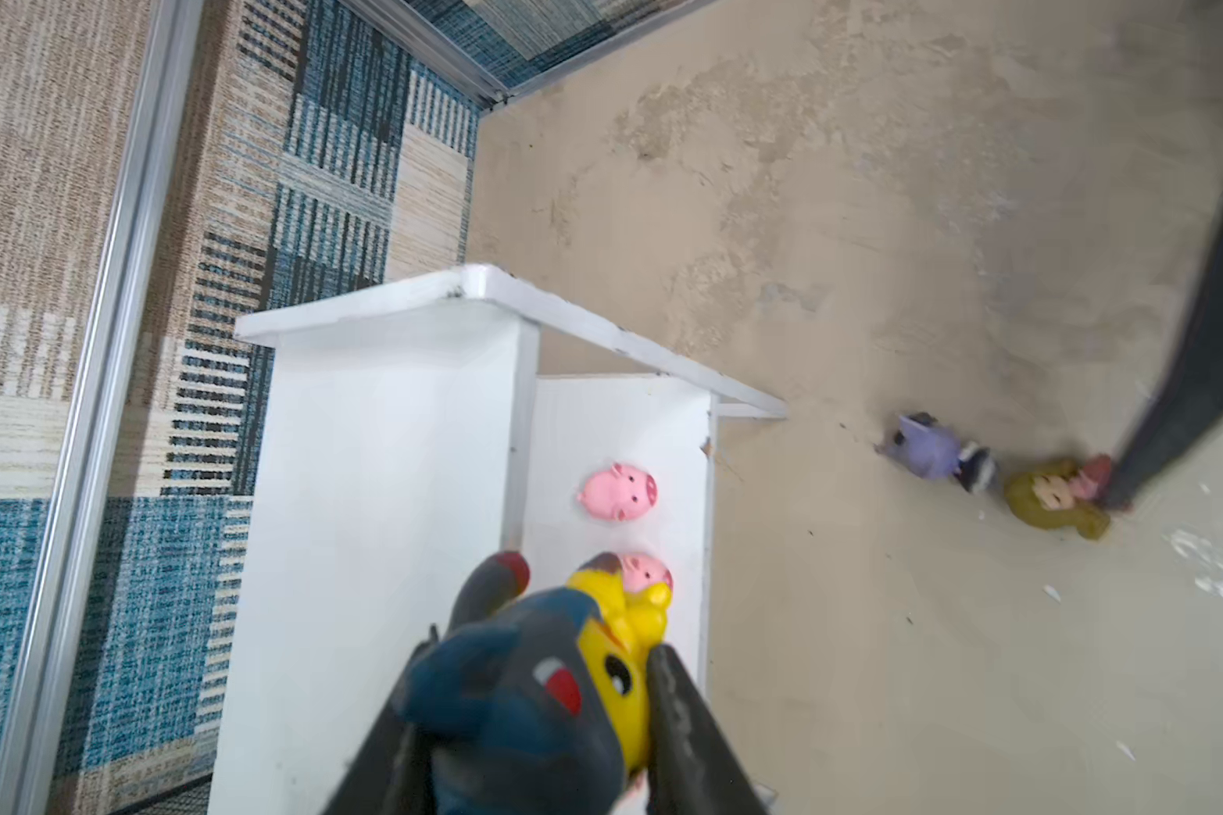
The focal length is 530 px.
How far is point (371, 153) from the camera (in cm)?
67.2
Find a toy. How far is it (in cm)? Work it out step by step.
Pixel: (619, 493)
Endpoints: (587, 512), (651, 476)
Apparent size = √((651 − 587)² + (512 − 476)²) = 73 px
Physical size ≈ 4.5 cm
Distance = focal length × physical size / apparent size = 530 × 4.5 / 73 = 32.7 cm
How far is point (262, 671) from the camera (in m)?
0.264
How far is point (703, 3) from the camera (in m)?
0.564
